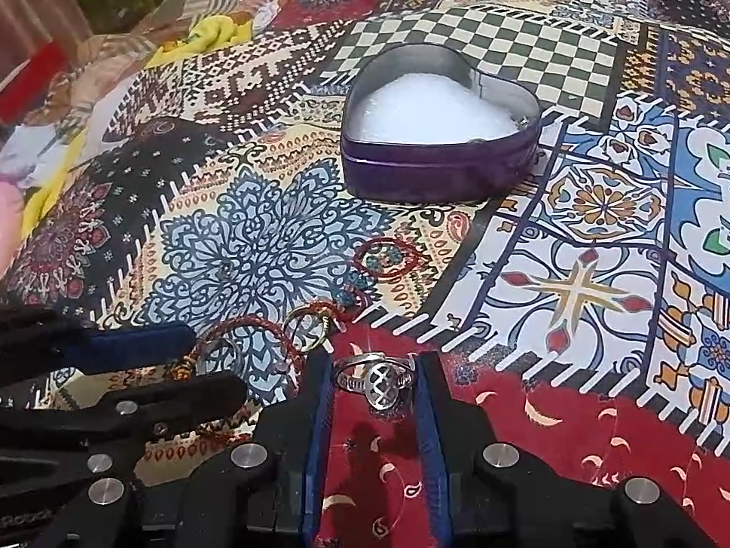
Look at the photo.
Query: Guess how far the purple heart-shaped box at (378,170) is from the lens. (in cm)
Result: 20.5cm
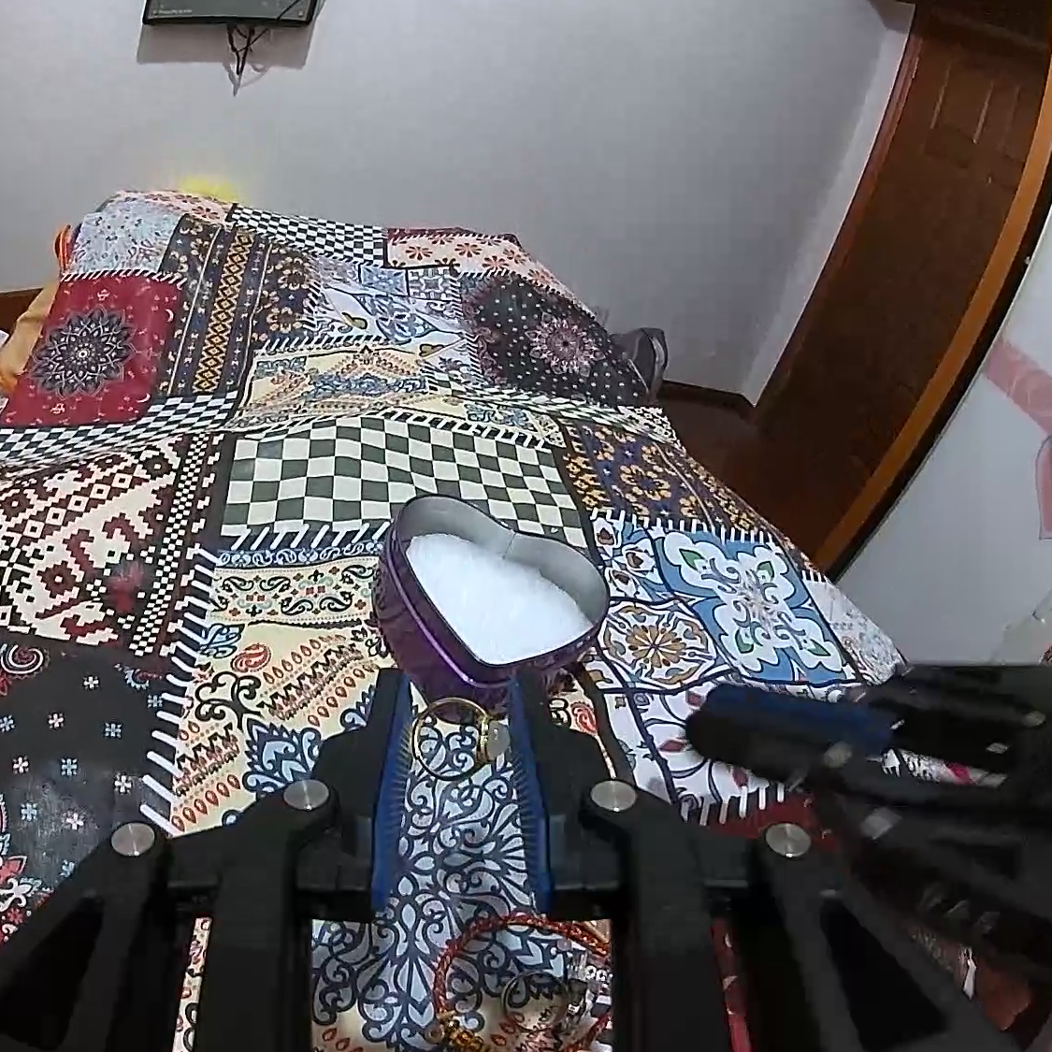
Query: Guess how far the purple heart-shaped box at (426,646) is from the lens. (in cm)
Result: 20.6cm
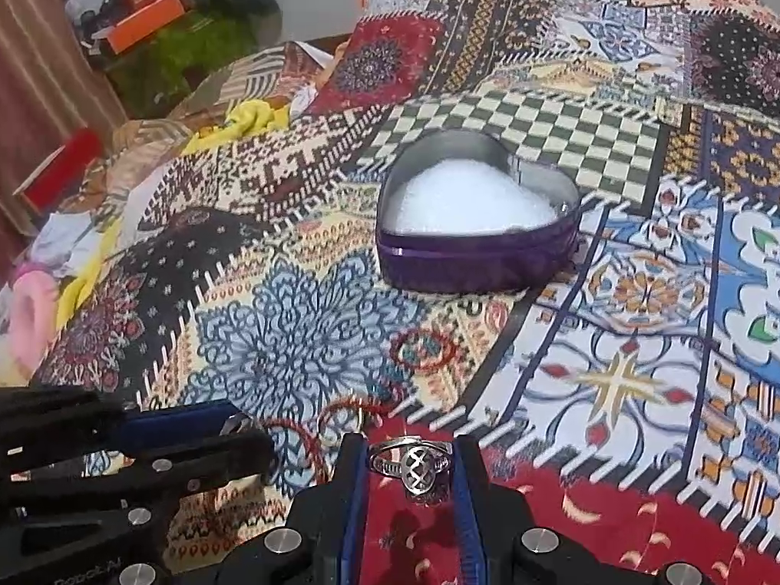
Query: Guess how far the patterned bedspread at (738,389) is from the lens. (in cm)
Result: 15.0cm
